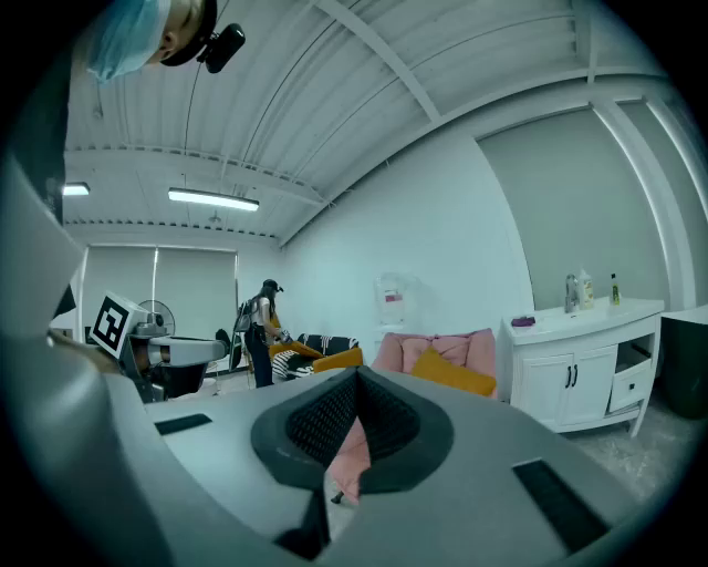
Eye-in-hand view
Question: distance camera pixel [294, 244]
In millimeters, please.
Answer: 3482mm

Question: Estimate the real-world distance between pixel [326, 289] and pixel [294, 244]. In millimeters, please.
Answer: 1579mm

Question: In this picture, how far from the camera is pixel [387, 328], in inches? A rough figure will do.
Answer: 58in

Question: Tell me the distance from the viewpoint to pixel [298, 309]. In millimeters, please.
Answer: 3264mm

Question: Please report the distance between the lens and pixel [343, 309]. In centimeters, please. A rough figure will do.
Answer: 231cm

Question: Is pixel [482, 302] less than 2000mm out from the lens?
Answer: yes

